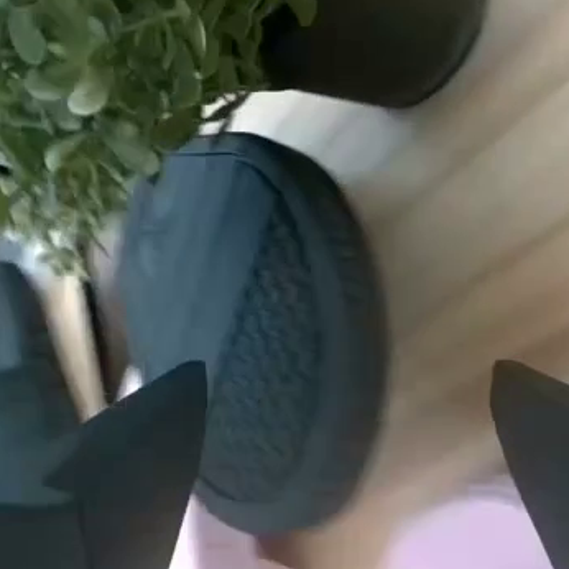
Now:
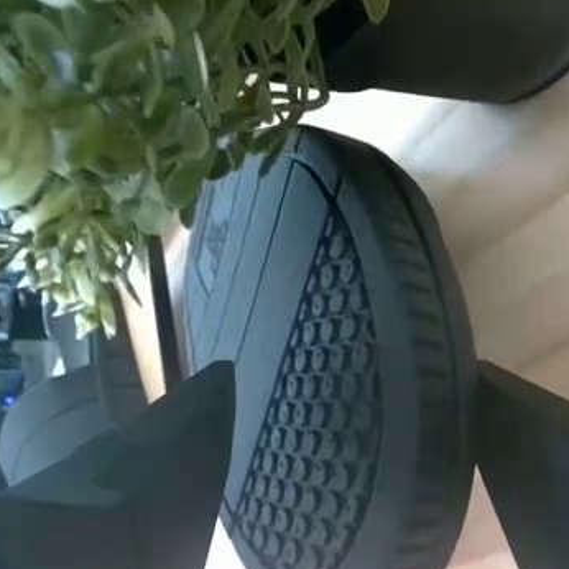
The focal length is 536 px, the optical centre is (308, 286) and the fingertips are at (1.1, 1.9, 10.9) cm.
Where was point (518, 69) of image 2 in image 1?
[409, 79]
